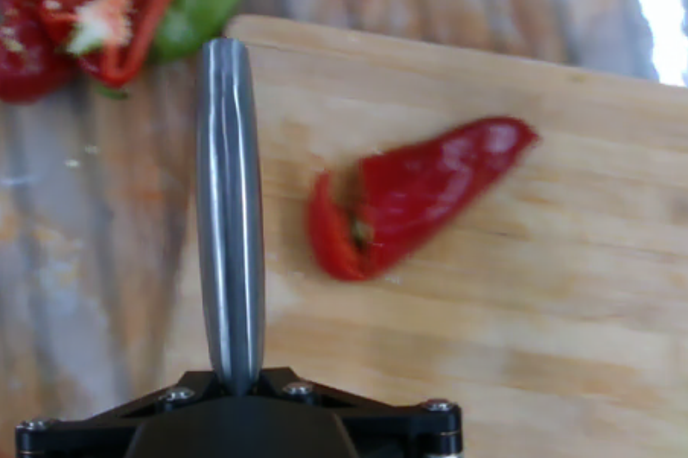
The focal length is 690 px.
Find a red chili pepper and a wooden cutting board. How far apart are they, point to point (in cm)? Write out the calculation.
Red chili pepper: pixel (423, 180), depth ≈ 36.0 cm
Wooden cutting board: pixel (545, 320), depth ≈ 37.5 cm
Gap across the image ≈ 10.3 cm
Depth gap = 37.5 − 36.0 = 1.5 cm
Distance = √(gap across the image² + depth gap²) = √(10.3² + 1.5²) = 10.4 cm
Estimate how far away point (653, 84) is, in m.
0.388
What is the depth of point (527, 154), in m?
0.382
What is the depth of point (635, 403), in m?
0.374
